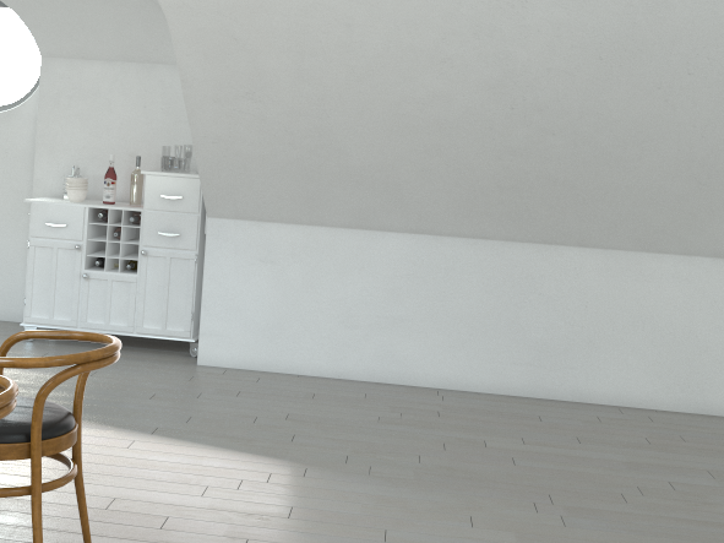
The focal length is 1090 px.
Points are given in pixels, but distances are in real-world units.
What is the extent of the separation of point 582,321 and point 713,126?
1.54 meters

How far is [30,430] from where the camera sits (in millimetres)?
3183

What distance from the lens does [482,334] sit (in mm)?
6573

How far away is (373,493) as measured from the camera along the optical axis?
4495 mm

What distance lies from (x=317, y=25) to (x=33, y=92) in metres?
3.21

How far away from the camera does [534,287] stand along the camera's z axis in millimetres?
6531

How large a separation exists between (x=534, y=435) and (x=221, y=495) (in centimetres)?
200

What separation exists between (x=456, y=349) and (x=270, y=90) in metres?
2.05

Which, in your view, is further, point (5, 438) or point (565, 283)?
point (565, 283)

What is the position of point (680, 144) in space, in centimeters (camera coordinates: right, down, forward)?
(160, -65, 559)

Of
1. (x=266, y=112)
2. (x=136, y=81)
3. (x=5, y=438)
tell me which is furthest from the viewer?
(x=136, y=81)

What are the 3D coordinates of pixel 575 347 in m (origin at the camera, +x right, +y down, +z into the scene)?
(1.24, 0.44, 6.56)

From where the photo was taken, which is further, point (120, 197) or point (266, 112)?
point (120, 197)

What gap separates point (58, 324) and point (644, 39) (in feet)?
13.1

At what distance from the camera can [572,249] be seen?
6497 mm

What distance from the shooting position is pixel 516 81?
208 inches

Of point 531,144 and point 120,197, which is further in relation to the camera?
point 120,197

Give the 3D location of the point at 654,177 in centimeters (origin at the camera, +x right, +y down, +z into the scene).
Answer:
(153, -50, 584)

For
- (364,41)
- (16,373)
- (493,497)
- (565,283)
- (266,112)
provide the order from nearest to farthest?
(493,497) < (364,41) < (266,112) < (16,373) < (565,283)

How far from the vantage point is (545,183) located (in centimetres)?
597

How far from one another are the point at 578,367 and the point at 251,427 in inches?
86.2

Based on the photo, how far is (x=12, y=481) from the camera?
4201 millimetres

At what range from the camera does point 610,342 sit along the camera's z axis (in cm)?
655
